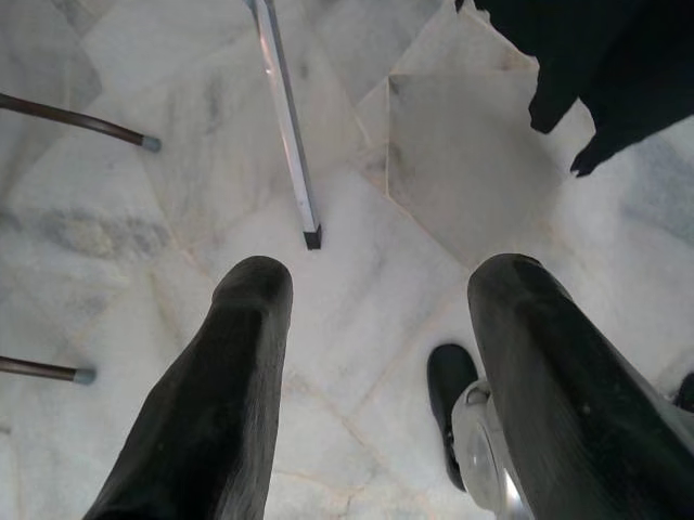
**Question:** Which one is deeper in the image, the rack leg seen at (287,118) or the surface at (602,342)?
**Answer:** the rack leg seen at (287,118)

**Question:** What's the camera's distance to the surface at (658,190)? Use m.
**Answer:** 0.613 m

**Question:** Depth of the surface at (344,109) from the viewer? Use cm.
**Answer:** 69.7 cm

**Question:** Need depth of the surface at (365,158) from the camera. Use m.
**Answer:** 0.680 m

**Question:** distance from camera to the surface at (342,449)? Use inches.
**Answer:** 24.6 in

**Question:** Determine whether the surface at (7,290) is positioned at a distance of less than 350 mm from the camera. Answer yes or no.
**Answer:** no

